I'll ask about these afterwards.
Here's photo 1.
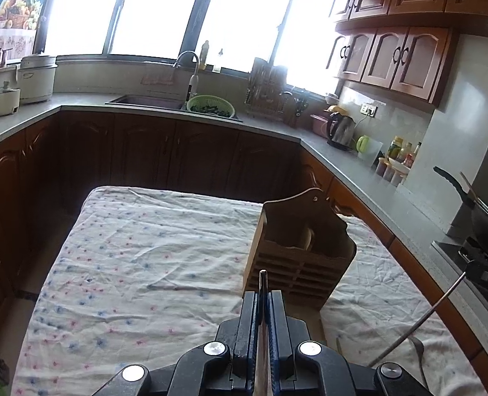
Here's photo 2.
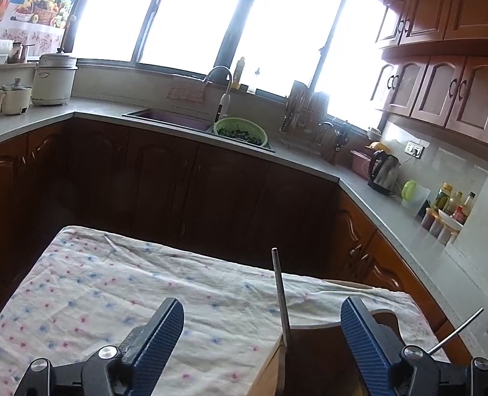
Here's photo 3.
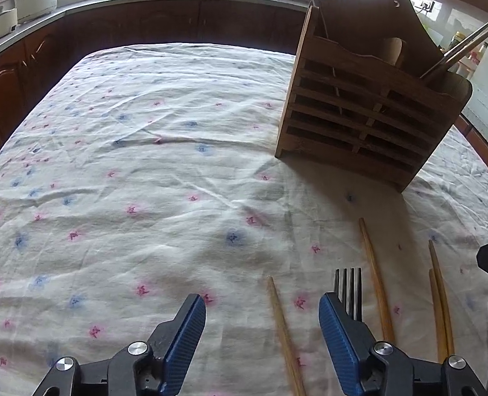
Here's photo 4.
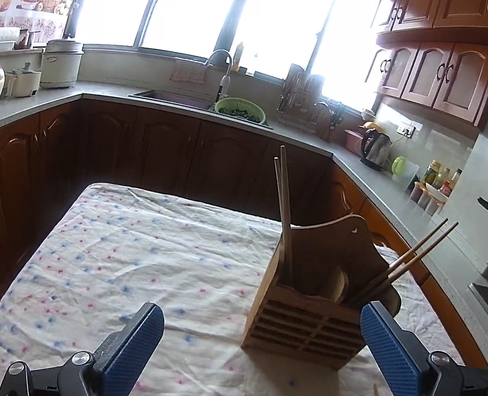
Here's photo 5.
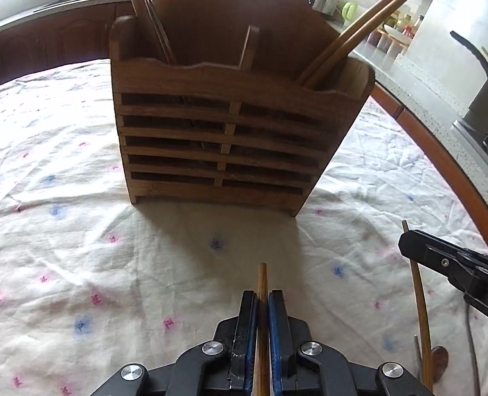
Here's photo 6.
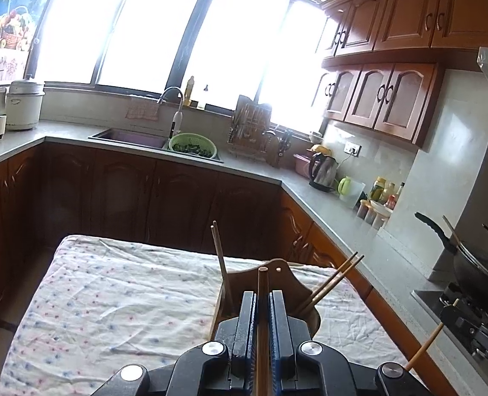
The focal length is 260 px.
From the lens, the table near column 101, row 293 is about 42 centimeters away.
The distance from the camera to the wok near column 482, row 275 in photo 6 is 47 centimeters.
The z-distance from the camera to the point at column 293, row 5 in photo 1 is 174 centimeters.
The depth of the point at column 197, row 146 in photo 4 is 133 centimeters.
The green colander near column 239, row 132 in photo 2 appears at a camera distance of 150 centimeters.
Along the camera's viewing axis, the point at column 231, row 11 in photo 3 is 101 centimeters out.
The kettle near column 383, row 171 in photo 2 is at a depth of 132 centimeters.
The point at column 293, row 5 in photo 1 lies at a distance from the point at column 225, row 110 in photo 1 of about 116 centimeters.
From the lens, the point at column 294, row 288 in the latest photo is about 38 centimeters away.
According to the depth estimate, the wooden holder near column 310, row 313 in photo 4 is 24 centimeters from the camera.
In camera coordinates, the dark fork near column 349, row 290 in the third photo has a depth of 15 centimeters.
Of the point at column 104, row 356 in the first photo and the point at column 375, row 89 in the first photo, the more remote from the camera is the point at column 375, row 89 in the first photo.
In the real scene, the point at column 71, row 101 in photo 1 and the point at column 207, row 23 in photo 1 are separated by 116 centimeters, point to point.
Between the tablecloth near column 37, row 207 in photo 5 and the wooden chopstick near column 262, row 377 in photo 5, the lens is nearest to the wooden chopstick.
